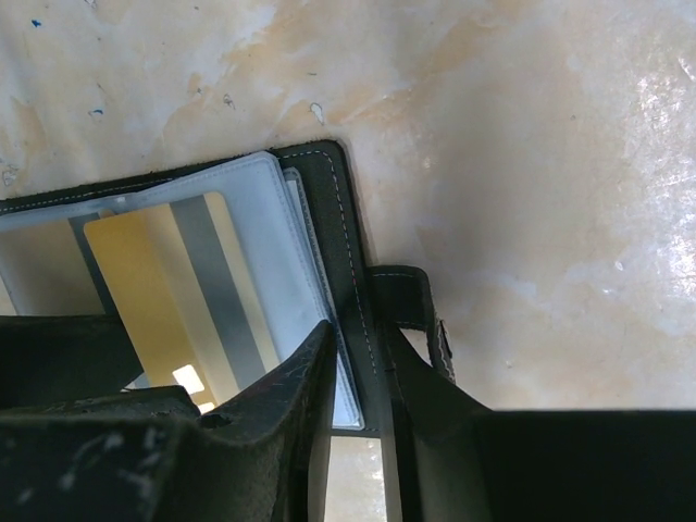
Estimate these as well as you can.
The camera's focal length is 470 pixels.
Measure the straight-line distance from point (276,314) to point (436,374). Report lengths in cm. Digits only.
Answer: 7.6
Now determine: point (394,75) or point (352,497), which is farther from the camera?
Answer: point (352,497)
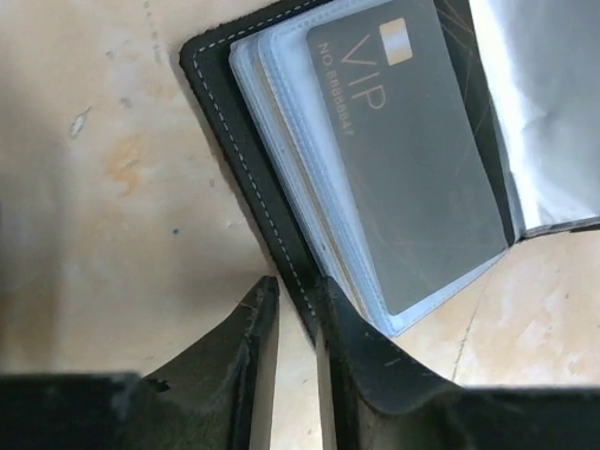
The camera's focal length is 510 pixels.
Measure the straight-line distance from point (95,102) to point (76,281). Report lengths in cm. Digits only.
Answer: 4.6
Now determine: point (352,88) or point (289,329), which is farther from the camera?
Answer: point (289,329)
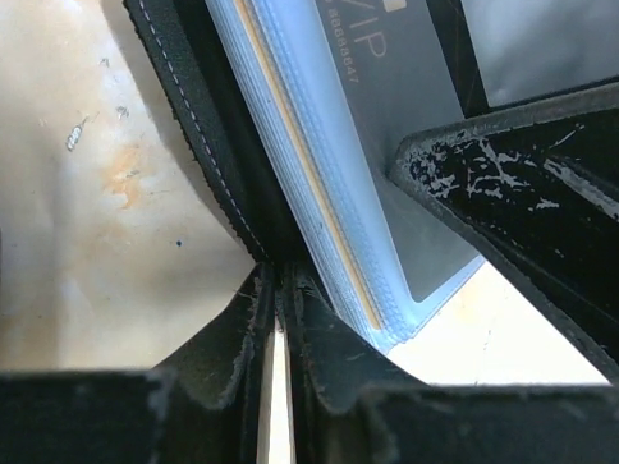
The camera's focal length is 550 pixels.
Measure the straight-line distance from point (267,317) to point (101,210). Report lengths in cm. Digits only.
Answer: 5.4
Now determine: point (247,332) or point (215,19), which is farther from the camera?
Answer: point (215,19)
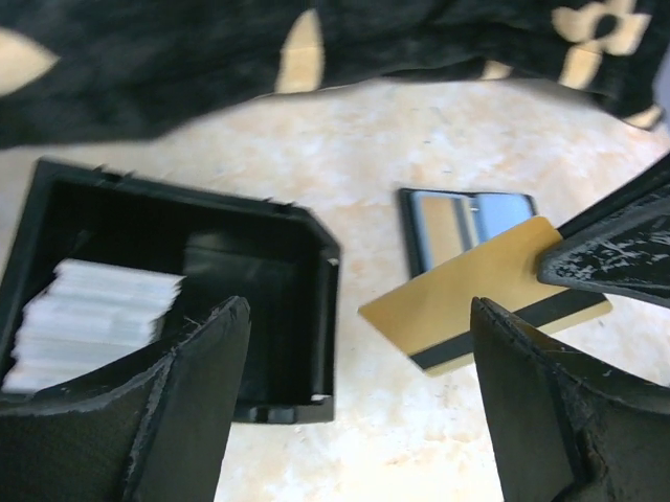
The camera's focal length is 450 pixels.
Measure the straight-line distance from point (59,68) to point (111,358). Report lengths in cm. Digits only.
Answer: 16.5
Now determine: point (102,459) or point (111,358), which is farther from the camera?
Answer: point (111,358)
